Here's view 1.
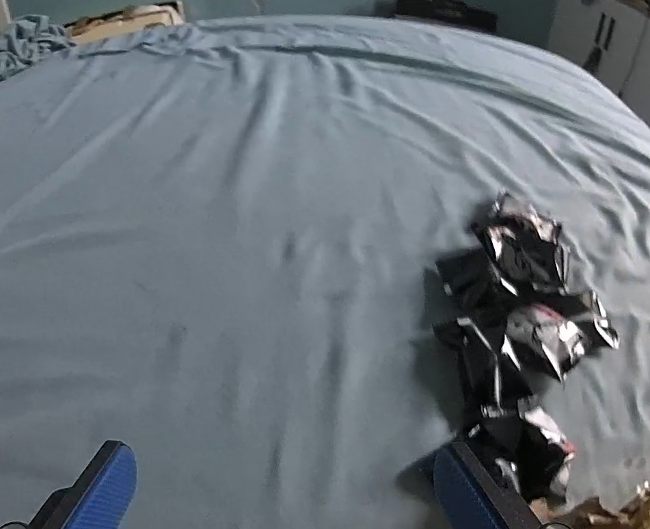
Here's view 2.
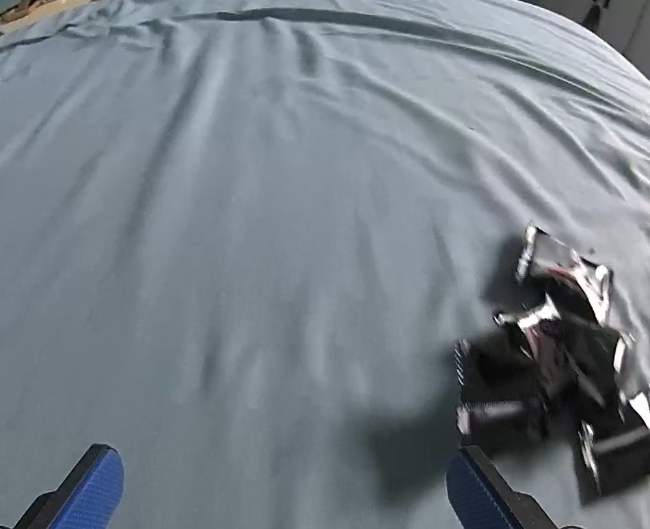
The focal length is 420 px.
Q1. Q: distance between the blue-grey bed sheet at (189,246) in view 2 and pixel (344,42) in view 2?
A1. 328 mm

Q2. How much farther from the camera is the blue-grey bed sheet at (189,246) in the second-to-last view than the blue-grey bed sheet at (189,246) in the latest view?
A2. 82 mm

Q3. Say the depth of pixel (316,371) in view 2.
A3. 202 mm

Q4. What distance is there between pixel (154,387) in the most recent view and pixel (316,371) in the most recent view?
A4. 81 mm

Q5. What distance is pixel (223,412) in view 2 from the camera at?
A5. 185 mm

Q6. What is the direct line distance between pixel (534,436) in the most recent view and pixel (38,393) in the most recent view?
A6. 259 mm

